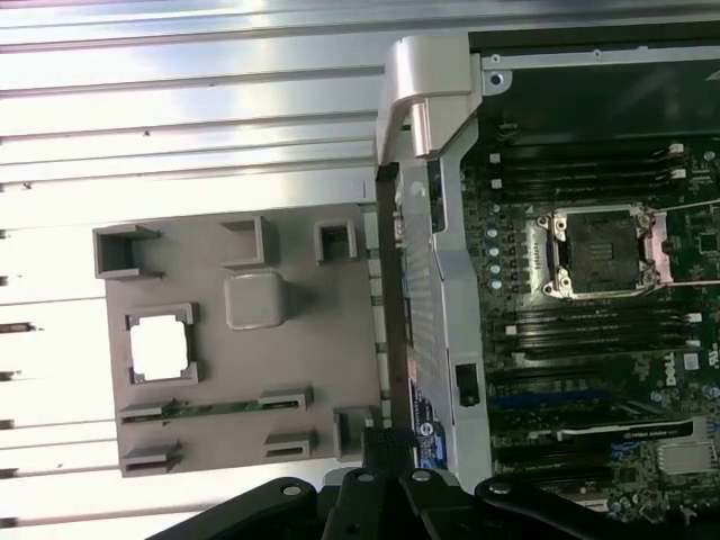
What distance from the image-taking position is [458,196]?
22.5 centimetres

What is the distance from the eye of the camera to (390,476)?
0.373 ft

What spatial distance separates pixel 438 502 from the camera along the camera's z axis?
0.098 metres

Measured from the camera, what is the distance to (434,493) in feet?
0.335

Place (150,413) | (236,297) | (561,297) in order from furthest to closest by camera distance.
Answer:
1. (561,297)
2. (150,413)
3. (236,297)

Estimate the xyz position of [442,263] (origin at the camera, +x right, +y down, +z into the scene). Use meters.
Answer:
(0.041, -0.006, 0.216)

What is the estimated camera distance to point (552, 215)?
1.188 feet

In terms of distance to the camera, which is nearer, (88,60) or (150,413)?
(150,413)

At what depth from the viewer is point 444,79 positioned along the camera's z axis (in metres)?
0.212

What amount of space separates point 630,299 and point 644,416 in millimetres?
106

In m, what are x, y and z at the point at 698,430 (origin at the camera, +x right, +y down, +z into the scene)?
(0.272, 0.123, 0.352)

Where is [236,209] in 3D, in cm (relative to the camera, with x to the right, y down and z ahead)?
(-10.2, -5.6, 37.6)

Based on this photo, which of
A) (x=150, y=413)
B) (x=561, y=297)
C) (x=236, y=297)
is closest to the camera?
(x=236, y=297)

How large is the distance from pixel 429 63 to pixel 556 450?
1.001 feet

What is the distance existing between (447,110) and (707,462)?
1.165 ft

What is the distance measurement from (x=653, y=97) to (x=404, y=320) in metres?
0.224

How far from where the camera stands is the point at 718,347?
14.30 inches

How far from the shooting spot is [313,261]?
37.0 centimetres

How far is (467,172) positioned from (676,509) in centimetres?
32.2

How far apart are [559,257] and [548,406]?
0.119m

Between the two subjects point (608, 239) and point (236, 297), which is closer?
point (236, 297)

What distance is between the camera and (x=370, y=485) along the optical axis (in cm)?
10.3

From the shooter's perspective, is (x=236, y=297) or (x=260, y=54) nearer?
(x=236, y=297)
